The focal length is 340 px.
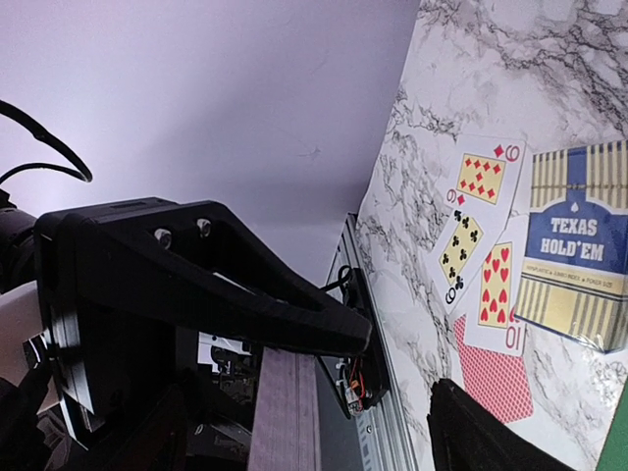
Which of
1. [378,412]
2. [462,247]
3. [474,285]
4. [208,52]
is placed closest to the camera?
[474,285]

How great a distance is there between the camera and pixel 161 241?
88 millimetres

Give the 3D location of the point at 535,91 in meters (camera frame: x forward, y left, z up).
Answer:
(0.171, -0.148, 0.091)

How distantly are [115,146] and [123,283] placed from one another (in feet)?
1.671

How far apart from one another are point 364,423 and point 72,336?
38.9cm

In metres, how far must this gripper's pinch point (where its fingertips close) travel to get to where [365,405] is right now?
0.318

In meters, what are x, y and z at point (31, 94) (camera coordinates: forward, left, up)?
(0.402, 0.458, 0.231)

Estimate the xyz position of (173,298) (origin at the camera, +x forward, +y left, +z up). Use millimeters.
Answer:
(78, 33, -16)

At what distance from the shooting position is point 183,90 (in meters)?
0.437

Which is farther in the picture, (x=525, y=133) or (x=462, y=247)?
(x=462, y=247)

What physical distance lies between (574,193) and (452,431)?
0.403 feet

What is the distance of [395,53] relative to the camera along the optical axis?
1.360 ft

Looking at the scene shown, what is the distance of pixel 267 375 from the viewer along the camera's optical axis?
0.070 m

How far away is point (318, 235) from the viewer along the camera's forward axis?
61.1 cm

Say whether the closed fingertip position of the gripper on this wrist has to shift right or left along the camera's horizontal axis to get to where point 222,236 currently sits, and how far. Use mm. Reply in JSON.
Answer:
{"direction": "left", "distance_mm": 31}

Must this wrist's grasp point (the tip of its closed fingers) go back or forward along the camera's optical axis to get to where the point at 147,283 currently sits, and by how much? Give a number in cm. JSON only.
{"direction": "back", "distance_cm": 1.7}

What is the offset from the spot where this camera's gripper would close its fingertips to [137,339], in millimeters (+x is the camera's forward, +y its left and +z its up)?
(14, 62, 14)

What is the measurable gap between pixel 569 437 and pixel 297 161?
0.482 metres

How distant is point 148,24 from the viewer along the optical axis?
14.51 inches

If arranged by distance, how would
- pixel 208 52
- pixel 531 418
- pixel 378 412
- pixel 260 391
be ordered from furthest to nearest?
pixel 208 52 → pixel 378 412 → pixel 531 418 → pixel 260 391

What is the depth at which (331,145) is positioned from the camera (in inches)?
19.76

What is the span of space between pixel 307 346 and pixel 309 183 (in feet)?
1.558

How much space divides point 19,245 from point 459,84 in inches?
13.22

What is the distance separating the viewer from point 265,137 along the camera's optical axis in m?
0.492

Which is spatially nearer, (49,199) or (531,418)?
(531,418)

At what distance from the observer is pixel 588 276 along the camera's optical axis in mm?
112
